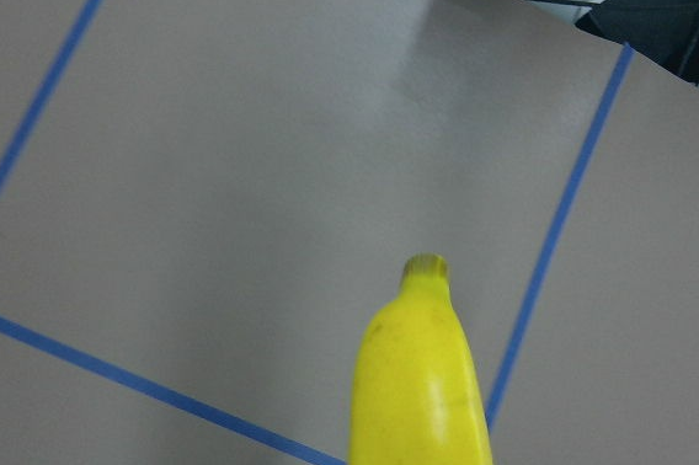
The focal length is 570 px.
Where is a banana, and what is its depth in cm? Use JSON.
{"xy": [419, 458], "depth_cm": 13.3}
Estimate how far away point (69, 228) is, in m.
0.419
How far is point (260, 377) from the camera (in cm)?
42.3
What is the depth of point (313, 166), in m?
0.445
